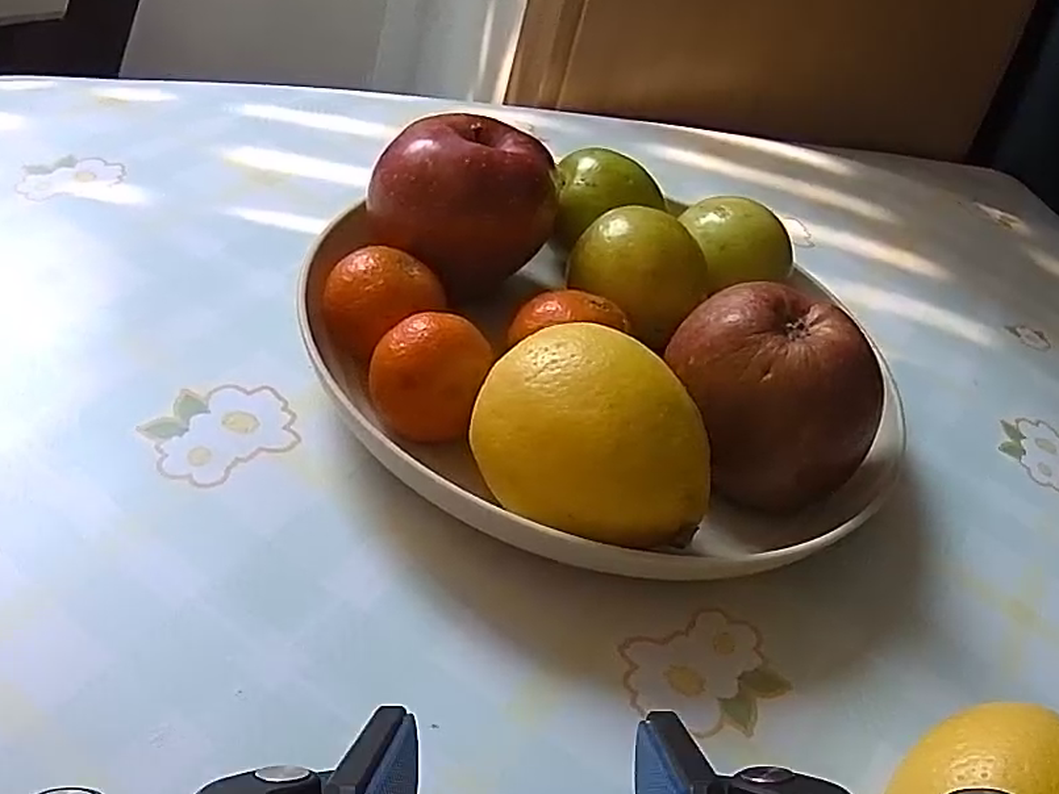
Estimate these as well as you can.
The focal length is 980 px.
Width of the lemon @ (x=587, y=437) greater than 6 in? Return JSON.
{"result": false}
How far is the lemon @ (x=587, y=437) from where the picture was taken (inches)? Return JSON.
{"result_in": 9.1}
